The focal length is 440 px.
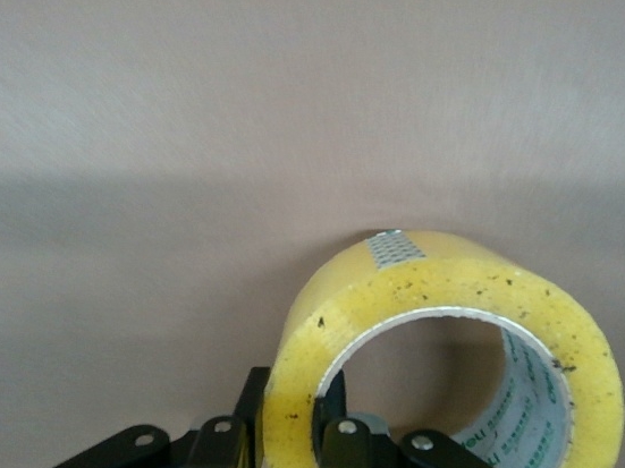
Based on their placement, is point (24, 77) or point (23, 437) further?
point (23, 437)

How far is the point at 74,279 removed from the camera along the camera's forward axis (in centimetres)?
19.3

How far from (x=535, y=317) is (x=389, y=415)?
9.9 cm

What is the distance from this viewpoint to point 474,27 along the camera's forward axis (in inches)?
6.76

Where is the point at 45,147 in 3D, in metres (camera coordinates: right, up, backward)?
(-0.111, 0.036, -0.185)

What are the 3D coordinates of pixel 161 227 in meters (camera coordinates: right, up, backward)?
(-0.064, 0.003, -0.188)

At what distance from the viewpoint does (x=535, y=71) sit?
0.569 feet

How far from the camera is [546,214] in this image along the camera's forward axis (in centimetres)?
18.1

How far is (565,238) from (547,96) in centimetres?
5.9

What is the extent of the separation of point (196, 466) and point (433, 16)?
17.3cm

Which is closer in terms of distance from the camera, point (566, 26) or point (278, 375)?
point (278, 375)

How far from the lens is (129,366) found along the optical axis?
0.649 feet

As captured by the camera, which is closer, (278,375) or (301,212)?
(278,375)

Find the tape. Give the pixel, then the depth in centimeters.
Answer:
[446, 297], 12.1 centimeters

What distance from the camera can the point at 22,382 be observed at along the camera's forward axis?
20.1 cm

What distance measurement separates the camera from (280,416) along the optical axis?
130mm

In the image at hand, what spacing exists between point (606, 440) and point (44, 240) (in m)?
0.221

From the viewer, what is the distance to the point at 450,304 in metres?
0.122
